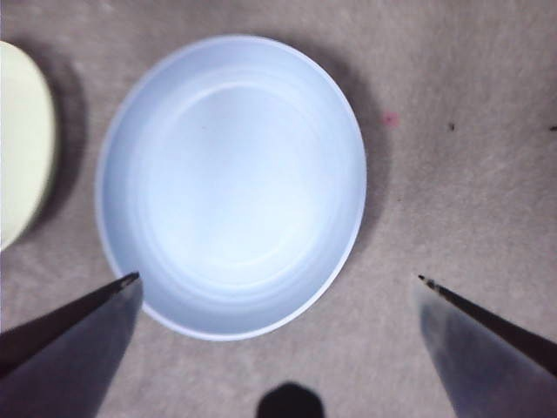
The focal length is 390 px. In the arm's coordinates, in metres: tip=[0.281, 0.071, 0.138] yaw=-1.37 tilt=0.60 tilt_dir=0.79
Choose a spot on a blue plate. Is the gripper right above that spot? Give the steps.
Blue plate: at (231, 185)
Going straight down, the gripper lands at: (353, 270)
Offset right in the image ≈ -0.087 m
Offset up in the image ≈ 0.059 m
Image right, in the arm's axes = (cos(yaw), sin(yaw)) = (cos(-1.37), sin(-1.37)) = (0.199, -0.980)
Image up, in the arm's axes = (-sin(yaw), cos(yaw)) = (0.980, 0.199)
Move = offset right × image right + offset up × image up = -0.087 × (0.199, -0.980) + 0.059 × (0.980, 0.199) = (0.041, 0.097) m
Goal = tip + move = (0.281, 0.071) + (0.041, 0.097) = (0.322, 0.168) m
Distance to move = √(0.041² + 0.097²) = 0.105 m
Lined up (within 0.02 m)? 0.105 ≥ 0.02, so no
